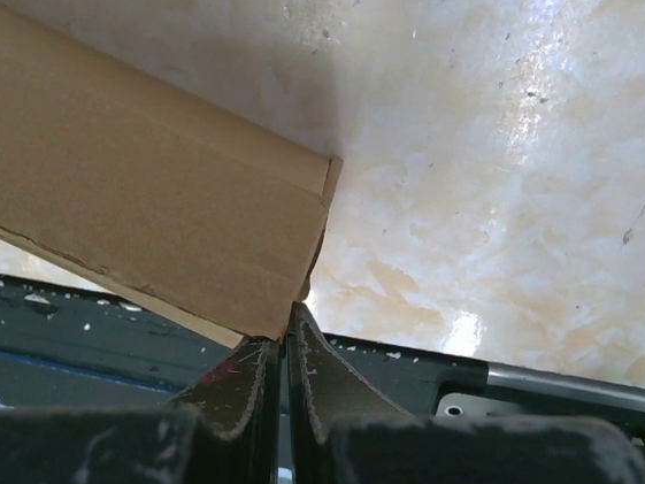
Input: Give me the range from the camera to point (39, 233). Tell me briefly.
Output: That's 0.116 meters.
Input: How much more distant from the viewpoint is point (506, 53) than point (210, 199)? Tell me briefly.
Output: It's 0.066 meters deeper.
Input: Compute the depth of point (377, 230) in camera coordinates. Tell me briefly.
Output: Looks like 0.245 meters.
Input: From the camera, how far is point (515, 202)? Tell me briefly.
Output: 0.227 meters or so.
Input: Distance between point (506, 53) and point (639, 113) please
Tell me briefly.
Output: Around 0.058 meters.
